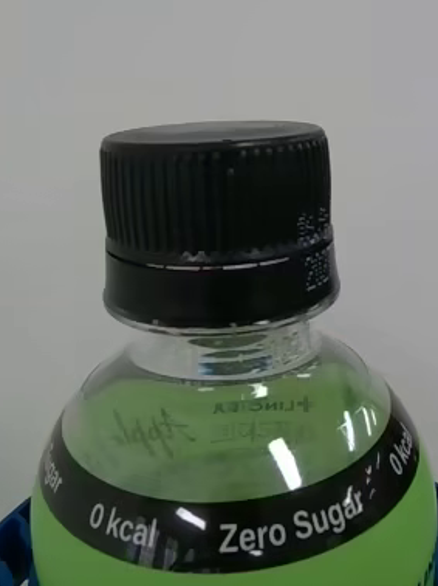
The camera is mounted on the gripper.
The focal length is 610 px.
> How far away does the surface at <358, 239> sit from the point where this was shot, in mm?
about 296 millimeters
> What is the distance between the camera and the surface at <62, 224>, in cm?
about 24.0 centimeters
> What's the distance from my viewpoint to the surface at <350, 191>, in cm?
about 29.0 centimeters
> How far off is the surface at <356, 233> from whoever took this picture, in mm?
about 295 millimeters
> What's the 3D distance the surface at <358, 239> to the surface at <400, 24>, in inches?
about 4.1 inches
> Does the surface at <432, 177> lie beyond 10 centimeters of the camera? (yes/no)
yes
